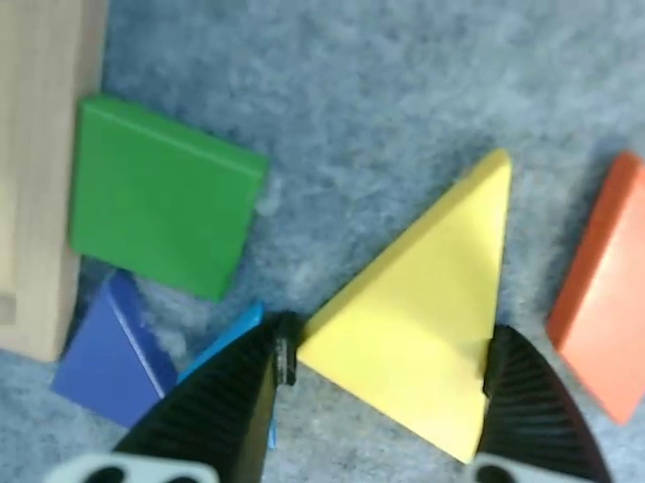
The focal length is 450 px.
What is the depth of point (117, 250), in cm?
10.1
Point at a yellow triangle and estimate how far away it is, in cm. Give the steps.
Location: (401, 336)
Opposite edges: (343, 289), (495, 307)
Apparent span = sqrt((495 - 343)**2 + (307 - 289)**2) = 153 px
True span ~ 3.5 cm
Depth = focal length * true span / apparent span = 450 * 3.5 / 153 = 10.3 cm
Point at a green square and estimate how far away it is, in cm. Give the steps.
Location: (164, 196)
Opposite edges: (75, 166), (246, 231)
Apparent span = sqrt((246 - 75)**2 + (231 - 166)**2) = 183 px
True span ~ 3.6 cm
Depth = focal length * true span / apparent span = 450 * 3.6 / 183 = 8.9 cm
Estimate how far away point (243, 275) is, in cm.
11.4
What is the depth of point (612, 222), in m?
0.093
